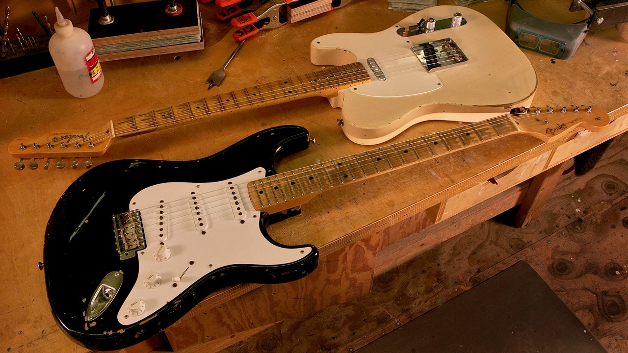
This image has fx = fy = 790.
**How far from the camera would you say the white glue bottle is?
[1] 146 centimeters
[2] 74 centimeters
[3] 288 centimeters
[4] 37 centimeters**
[1] 146 centimeters

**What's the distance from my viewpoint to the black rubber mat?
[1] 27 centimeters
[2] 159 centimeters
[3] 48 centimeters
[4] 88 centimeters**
[2] 159 centimeters

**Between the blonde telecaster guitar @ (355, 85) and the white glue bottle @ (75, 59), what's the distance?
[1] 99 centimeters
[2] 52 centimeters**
[2] 52 centimeters

